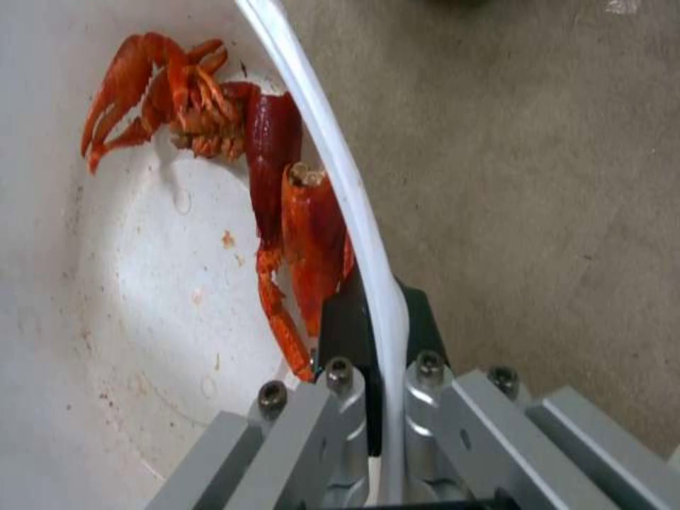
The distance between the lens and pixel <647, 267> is 587 millimetres.
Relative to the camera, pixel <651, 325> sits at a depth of 591 millimetres.
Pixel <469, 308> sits 700 millimetres from the camera.
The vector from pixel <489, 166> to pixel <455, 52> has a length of 182 millimetres.
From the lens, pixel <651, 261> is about 585 millimetres away.
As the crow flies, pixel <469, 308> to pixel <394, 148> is 293 millimetres.
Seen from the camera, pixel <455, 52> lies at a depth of 676 millimetres.
